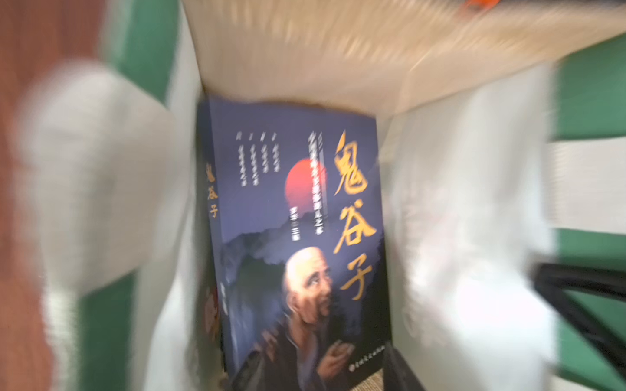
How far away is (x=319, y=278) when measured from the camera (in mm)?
198

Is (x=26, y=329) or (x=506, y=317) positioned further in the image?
(x=26, y=329)

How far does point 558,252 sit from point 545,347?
0.06 m

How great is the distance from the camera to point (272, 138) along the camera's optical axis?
17.5cm

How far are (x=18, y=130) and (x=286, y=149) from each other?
230 mm

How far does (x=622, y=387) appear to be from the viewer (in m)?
0.14

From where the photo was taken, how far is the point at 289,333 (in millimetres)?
183

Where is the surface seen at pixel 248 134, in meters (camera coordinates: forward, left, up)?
(0.166, 0.036, 0.032)

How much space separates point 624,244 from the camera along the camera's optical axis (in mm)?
133

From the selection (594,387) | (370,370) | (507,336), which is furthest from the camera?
(370,370)

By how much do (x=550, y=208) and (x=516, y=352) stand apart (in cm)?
8.6

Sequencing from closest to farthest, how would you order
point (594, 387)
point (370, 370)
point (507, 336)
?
point (594, 387) < point (507, 336) < point (370, 370)

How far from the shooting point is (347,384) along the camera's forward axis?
21.3 cm

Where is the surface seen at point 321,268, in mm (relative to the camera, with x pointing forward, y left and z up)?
(200, -6, -46)

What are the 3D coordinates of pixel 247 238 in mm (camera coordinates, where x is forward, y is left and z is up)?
(167, 36, -23)

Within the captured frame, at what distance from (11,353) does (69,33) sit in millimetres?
253

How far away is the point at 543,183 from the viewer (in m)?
0.15

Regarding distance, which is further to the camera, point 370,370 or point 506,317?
point 370,370

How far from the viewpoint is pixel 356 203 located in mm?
220

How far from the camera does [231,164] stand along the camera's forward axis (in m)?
0.16

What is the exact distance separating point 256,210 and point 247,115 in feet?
0.17

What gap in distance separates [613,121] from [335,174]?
0.15 meters

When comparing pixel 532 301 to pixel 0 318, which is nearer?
pixel 532 301
